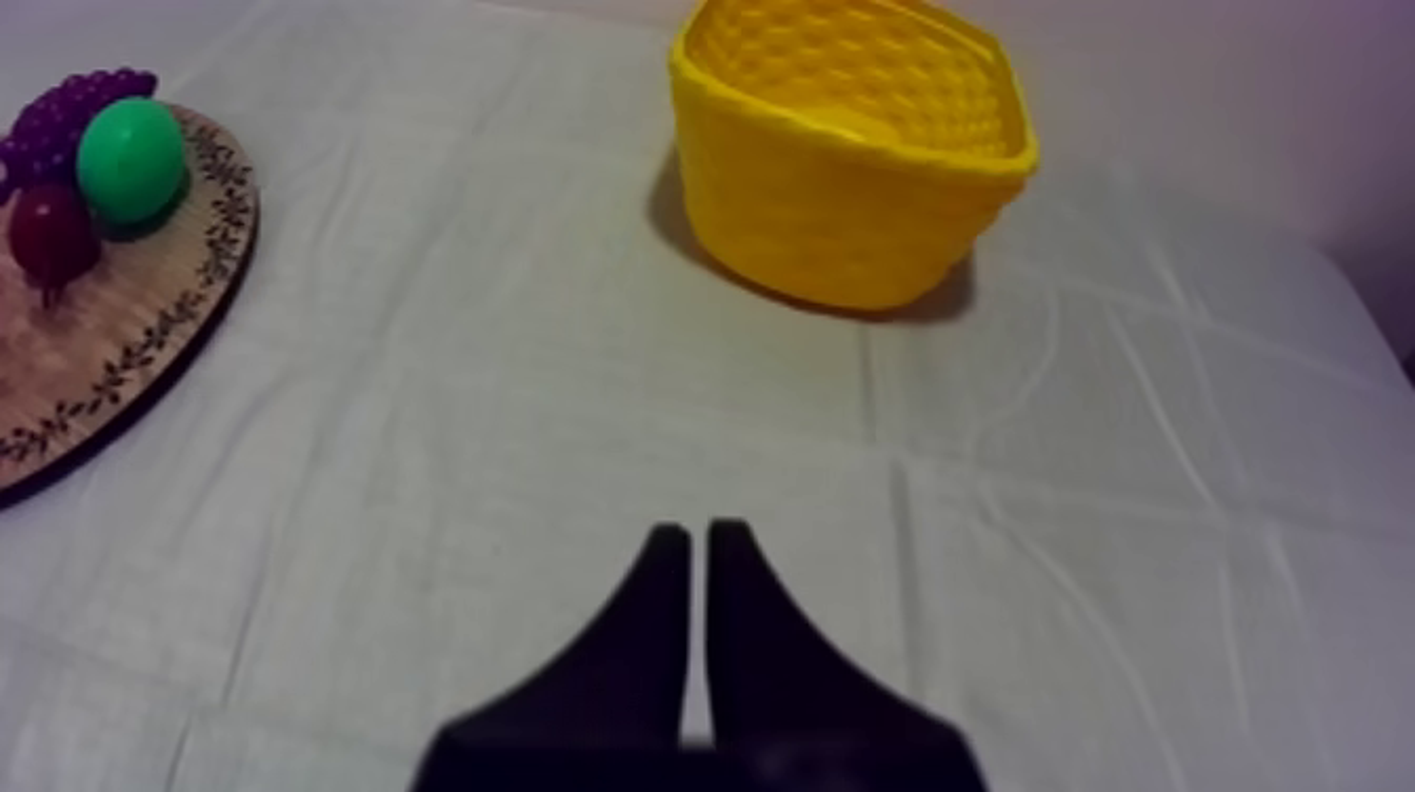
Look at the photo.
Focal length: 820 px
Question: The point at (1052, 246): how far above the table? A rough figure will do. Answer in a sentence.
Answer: Relative to the table, the height of the point at (1052, 246) is 0.00m.

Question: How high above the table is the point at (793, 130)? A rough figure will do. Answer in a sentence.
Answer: Relative to the table, the height of the point at (793, 130) is 0.10m.

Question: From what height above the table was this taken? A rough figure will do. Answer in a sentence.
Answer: The camera is 0.26m above the table.

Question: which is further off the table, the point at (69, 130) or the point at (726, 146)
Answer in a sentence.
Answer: Of the point at (69, 130) and the point at (726, 146), the point at (726, 146) is higher.

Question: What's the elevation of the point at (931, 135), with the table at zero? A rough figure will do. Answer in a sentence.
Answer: The point at (931, 135) is 0.03m above the table.

